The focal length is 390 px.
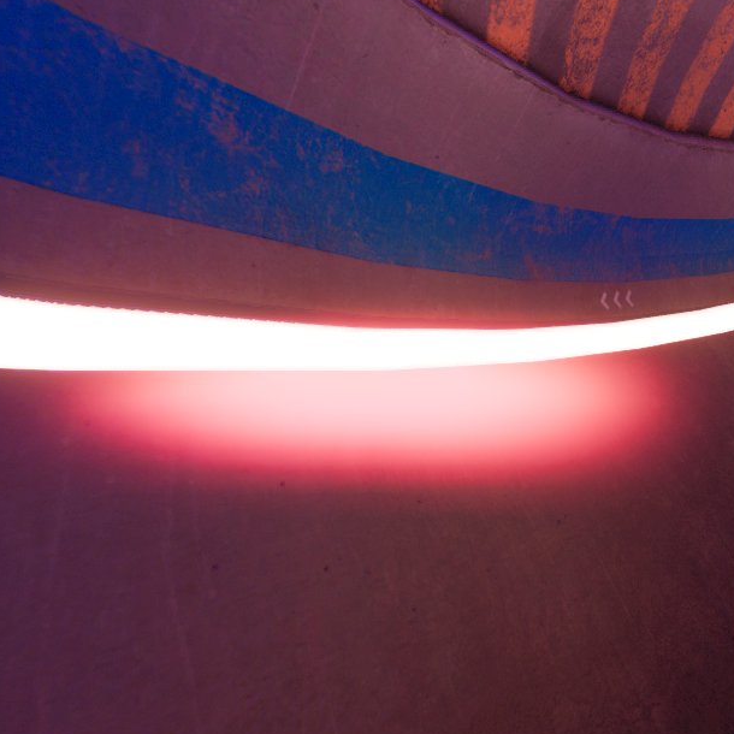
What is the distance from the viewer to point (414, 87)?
5.26 metres

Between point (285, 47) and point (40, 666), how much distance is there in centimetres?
596

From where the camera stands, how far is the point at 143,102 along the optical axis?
389 centimetres

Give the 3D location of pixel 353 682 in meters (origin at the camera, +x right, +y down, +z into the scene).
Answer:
(-0.13, 2.87, 3.51)

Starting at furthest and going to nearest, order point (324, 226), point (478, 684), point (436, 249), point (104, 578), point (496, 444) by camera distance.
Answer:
point (436, 249), point (496, 444), point (324, 226), point (478, 684), point (104, 578)

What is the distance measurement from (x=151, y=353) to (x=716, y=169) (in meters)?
12.9

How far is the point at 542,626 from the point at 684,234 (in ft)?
35.5

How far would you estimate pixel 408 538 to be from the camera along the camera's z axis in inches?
181

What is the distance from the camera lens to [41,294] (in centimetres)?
367

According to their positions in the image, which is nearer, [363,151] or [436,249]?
[363,151]

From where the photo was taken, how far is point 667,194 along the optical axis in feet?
30.5

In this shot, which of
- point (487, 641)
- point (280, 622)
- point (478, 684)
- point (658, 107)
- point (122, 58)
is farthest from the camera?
point (658, 107)

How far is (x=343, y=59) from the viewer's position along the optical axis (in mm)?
4638

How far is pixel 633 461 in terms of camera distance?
7572 millimetres

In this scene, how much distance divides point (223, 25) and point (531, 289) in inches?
266

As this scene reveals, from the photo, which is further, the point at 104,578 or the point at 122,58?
the point at 122,58

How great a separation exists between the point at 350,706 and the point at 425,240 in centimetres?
613

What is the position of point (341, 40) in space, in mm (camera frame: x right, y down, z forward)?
(-305, -3837, 4509)

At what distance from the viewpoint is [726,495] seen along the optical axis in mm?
8151

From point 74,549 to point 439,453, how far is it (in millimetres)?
4213

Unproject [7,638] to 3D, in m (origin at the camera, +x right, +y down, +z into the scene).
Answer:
(-2.35, 1.78, 2.50)

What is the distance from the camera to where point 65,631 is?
8.78ft

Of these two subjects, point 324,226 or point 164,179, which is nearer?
point 164,179
